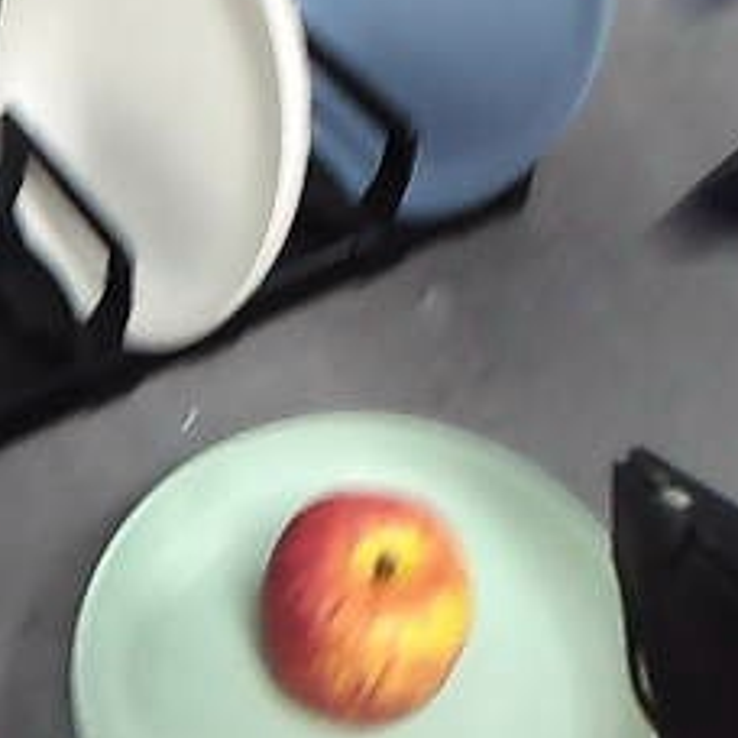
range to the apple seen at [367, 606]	480 millimeters
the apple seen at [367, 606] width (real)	72 millimeters
